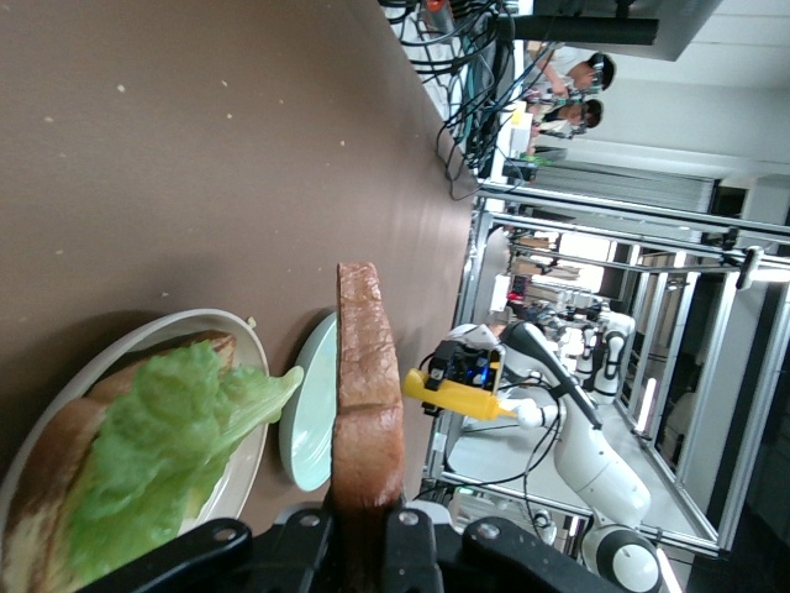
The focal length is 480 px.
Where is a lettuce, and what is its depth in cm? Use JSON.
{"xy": [166, 444], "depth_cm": 23.0}
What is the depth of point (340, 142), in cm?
46.6
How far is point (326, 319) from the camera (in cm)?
49.9
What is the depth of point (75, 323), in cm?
22.7
